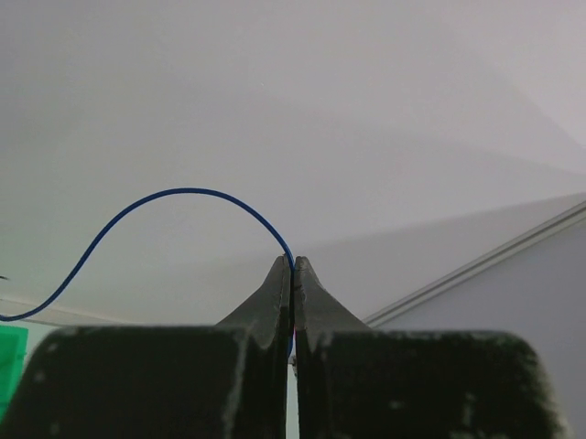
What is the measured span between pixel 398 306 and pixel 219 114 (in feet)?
2.60

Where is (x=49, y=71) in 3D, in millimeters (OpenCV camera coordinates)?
(-205, -125, 294)

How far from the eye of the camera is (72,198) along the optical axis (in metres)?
0.40

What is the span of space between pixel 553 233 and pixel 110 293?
973mm

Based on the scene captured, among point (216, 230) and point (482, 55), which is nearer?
point (482, 55)

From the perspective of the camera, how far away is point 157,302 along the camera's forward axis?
2.027 feet

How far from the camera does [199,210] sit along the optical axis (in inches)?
18.65

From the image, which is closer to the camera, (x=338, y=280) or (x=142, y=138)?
(x=142, y=138)

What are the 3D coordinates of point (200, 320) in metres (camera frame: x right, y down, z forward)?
(-0.192, 0.198, 0.719)

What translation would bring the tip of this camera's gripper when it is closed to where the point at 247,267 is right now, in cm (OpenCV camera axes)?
(-8.2, 6.0, 46.7)

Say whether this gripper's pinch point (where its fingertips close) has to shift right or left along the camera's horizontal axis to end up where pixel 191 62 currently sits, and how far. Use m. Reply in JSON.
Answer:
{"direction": "left", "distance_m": 0.093}

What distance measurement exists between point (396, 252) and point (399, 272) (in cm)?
10.4

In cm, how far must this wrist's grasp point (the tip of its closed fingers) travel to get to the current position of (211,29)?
25.0

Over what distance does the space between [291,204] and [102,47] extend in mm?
299

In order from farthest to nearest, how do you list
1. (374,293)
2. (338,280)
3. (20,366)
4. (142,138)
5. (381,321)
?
(381,321) > (374,293) > (338,280) > (20,366) > (142,138)

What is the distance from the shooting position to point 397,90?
41.1cm

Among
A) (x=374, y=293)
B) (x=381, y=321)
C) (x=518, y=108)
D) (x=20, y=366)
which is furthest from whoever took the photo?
(x=381, y=321)

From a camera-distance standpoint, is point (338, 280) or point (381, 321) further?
point (381, 321)

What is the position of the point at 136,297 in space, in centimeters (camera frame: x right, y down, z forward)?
(-26.3, 12.5, 58.8)

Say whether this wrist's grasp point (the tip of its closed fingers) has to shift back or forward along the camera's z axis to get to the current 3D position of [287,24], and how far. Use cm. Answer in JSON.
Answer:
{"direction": "forward", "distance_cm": 16.9}

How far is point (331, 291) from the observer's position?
79.7cm

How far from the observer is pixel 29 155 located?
345mm

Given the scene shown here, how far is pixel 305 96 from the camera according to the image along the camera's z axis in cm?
38.3

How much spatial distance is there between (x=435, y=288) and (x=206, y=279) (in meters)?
0.64

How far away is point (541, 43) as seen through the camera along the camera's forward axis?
419 millimetres

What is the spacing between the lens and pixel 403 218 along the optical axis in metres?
0.64

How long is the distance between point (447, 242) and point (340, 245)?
28.7 centimetres
